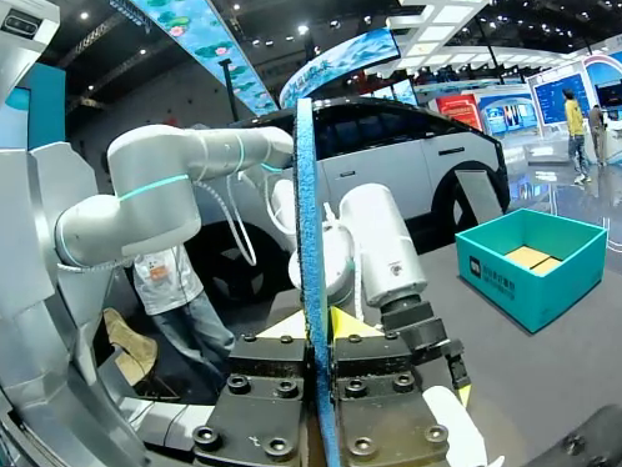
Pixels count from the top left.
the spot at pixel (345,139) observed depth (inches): 104.0
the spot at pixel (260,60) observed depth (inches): 218.2
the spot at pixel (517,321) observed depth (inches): 17.0
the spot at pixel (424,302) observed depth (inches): 12.5
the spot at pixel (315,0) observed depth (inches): 158.1
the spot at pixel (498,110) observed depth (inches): 193.9
